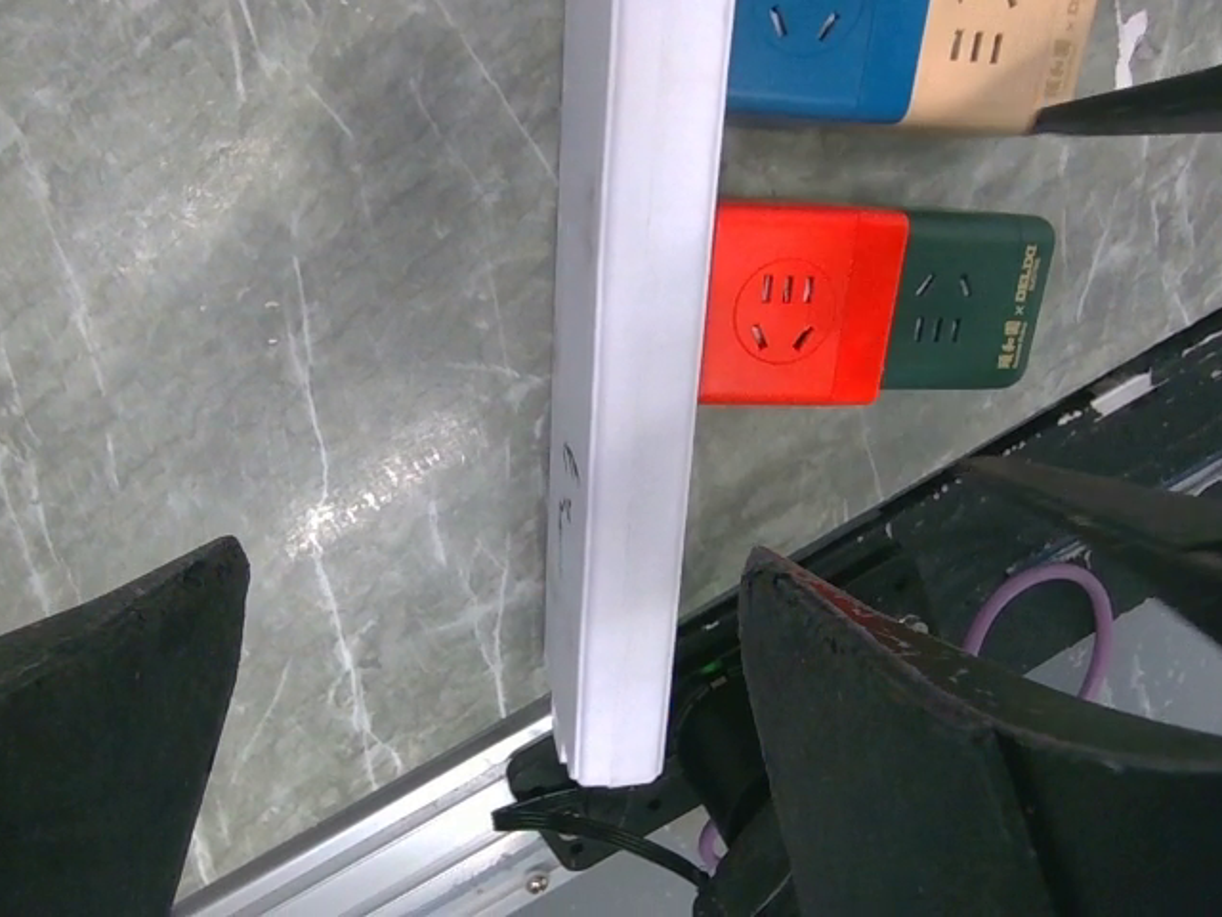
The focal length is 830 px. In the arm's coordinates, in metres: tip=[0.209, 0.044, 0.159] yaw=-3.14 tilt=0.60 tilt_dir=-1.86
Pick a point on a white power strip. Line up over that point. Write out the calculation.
White power strip: pixel (644, 46)
Where the gripper would land: (428, 379)
Gap right in the picture ≈ 0.046 m
Gap up in the picture ≈ 0.097 m
Picture right, in the arm's axes = (cos(yaw), sin(yaw)) = (cos(-3.14), sin(-3.14)) = (-1.000, -0.002)
Picture up, in the arm's axes = (-sin(yaw), cos(yaw)) = (0.002, -1.000)
Move = gap right × picture right + gap up × picture up = 0.046 × (-1.000, -0.002) + 0.097 × (0.002, -1.000) = (-0.046, -0.097) m
New position = tip + move = (0.209, 0.044) + (-0.046, -0.097) = (0.163, -0.053) m
Distance to move = √((-0.046)² + (-0.097)²) = 0.107 m
Lined up before the move (within 0.02 m)? 0.107 ≥ 0.02, so no
